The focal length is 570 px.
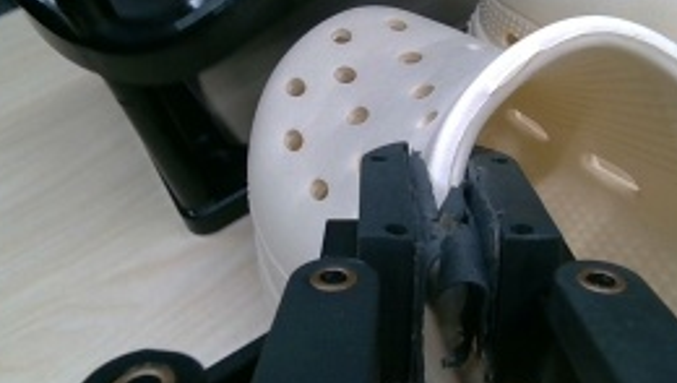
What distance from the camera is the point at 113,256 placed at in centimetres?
27.4

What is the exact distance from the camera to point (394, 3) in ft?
1.206

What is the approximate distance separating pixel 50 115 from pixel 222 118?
4.85 inches

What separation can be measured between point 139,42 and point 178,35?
13 mm

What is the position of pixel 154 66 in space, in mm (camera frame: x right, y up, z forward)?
(-63, 44, 199)

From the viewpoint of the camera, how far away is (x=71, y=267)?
0.906 feet

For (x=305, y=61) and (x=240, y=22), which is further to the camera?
(x=240, y=22)

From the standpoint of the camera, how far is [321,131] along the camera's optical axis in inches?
5.76

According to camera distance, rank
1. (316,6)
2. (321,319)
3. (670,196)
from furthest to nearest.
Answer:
(316,6) → (670,196) → (321,319)

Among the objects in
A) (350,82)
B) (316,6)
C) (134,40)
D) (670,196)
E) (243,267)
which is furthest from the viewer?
(316,6)

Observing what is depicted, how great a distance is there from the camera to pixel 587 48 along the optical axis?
0.089m

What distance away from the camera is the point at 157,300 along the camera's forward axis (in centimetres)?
25.1

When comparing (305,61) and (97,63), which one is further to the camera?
(97,63)

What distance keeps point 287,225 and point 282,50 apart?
9.66 inches

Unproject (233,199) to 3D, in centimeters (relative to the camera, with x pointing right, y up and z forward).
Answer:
(-4.8, -0.3, 26.5)

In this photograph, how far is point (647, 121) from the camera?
100 millimetres

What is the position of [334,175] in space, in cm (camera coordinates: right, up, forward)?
(-0.1, 0.4, 12.9)

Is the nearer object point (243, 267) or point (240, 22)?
point (240, 22)

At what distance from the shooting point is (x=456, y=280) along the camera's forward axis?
77mm

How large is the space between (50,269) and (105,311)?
0.147 feet

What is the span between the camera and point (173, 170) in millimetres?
249

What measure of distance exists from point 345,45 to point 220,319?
129 millimetres

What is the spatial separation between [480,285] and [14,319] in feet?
0.822
